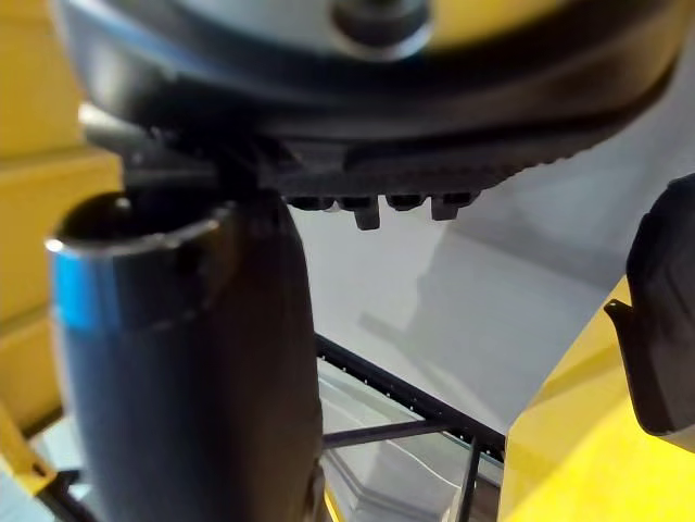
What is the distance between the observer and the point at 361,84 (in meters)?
0.04

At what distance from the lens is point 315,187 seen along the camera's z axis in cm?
6.9

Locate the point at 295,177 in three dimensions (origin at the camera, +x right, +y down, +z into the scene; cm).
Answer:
(-1.1, -1.7, 6.3)

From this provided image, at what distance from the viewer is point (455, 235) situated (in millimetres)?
790

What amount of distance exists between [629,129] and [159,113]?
0.77 meters

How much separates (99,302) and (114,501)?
0.089 feet

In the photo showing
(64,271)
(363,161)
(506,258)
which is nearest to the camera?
(64,271)

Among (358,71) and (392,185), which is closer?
(358,71)

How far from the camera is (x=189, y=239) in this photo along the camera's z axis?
0.130ft

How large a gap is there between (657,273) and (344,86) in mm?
248

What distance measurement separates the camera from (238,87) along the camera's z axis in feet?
0.14

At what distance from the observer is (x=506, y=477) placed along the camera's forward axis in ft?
1.84

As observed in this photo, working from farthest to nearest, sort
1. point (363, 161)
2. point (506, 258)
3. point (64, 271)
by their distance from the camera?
point (506, 258)
point (363, 161)
point (64, 271)

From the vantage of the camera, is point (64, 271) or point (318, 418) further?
point (318, 418)

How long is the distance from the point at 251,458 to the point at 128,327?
0.03 meters

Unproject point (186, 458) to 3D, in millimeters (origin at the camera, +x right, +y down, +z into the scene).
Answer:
(-22, 24, 42)

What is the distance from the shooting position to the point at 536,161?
2.39 inches

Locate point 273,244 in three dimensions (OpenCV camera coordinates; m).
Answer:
(-0.014, -0.004, 0.054)

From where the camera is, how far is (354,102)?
0.148ft

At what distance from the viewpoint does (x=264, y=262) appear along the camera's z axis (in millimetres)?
51

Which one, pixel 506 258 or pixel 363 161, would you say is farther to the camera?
pixel 506 258

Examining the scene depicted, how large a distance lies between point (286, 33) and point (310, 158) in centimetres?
2.0
